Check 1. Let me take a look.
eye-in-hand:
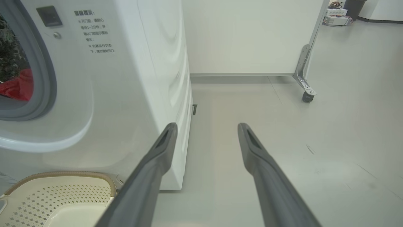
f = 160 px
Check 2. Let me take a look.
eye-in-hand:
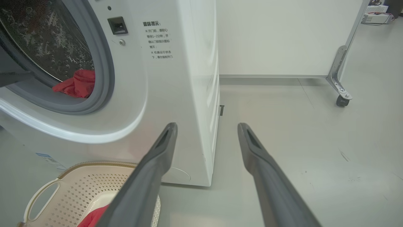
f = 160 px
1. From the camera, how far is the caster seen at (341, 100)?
That's 70.0 cm.
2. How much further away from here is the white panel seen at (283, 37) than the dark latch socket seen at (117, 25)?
49.9 cm more distance.
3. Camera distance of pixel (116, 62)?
25.1 cm from the camera.
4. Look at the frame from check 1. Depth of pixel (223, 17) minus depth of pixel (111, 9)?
Pixel (223, 17) is 52.5 cm farther back.
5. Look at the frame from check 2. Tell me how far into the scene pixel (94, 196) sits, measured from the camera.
49.7 cm.
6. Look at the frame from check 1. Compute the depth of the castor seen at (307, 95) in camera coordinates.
The depth is 75.3 cm.
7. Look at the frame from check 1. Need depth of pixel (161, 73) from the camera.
About 30.2 cm.
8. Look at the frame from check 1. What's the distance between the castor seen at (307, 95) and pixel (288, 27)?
33.4 cm
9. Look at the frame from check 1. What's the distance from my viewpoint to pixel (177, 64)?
Roughly 45.3 cm from the viewpoint.
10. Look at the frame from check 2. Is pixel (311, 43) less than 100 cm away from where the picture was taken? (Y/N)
Y
